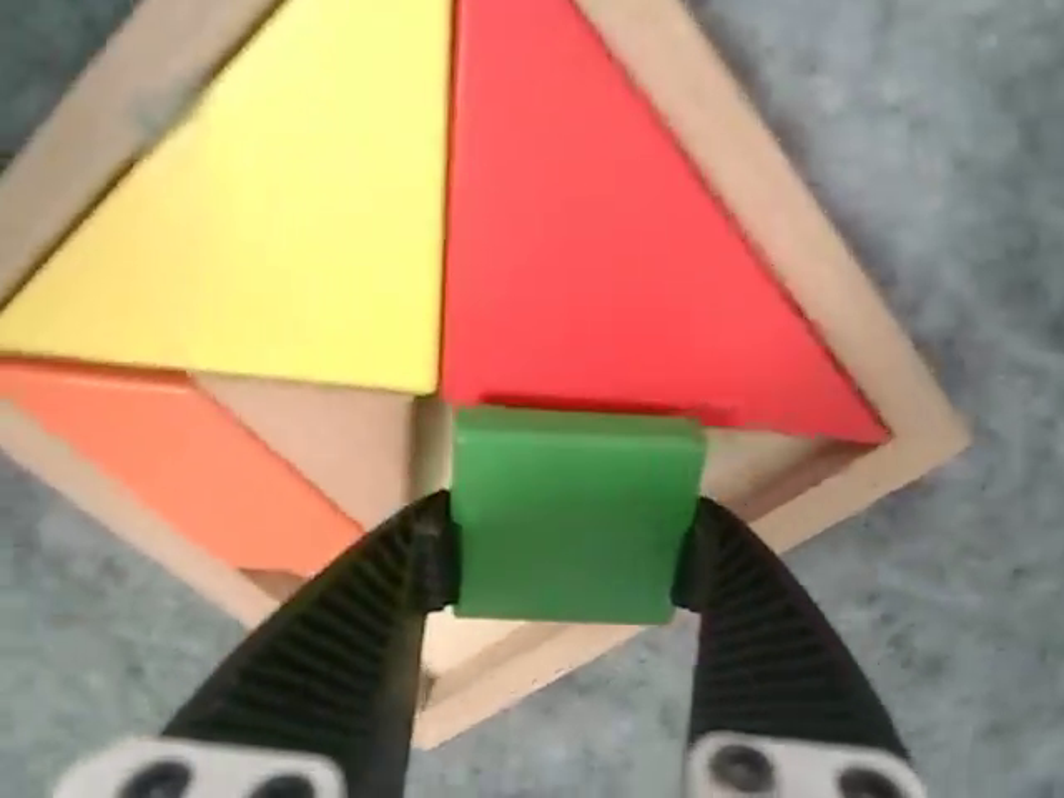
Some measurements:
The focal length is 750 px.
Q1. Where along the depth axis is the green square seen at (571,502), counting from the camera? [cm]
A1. about 10.9cm

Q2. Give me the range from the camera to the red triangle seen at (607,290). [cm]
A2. about 10.5cm

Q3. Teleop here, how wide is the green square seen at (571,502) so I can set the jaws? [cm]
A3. about 3.5cm

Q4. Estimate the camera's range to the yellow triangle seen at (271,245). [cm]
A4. about 10.3cm

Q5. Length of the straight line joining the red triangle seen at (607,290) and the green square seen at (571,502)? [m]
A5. about 0.031m

